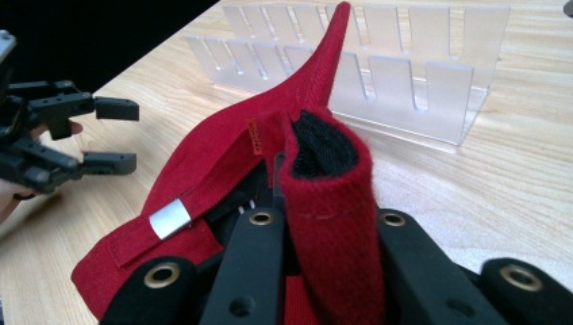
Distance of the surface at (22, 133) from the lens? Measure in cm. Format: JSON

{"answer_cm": 22.7}

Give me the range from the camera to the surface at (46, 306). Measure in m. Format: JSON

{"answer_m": 0.238}

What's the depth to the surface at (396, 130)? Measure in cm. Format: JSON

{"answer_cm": 23.7}

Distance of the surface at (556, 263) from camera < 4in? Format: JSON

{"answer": false}

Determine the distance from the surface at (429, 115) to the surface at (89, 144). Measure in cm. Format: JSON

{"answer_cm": 39.4}

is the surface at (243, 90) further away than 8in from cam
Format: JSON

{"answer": true}

